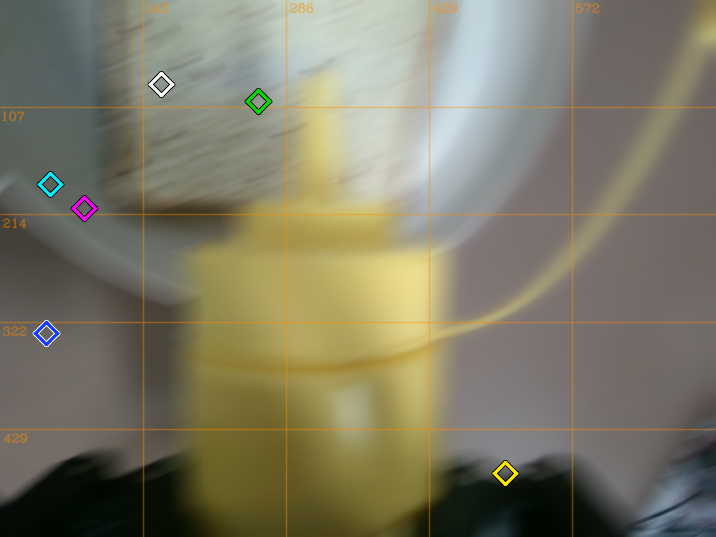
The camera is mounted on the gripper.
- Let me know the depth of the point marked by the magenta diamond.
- 14.4 centimetres
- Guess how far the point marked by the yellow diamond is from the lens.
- 38.2 centimetres
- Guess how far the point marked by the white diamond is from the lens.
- 13.4 centimetres
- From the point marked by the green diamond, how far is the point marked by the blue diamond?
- 13.2 centimetres
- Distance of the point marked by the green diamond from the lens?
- 14.5 centimetres
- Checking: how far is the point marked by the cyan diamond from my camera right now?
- 13.6 centimetres
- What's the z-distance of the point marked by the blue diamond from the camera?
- 17.9 centimetres
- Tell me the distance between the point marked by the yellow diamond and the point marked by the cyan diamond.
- 39.4 centimetres
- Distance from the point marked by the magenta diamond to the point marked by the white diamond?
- 4.9 centimetres
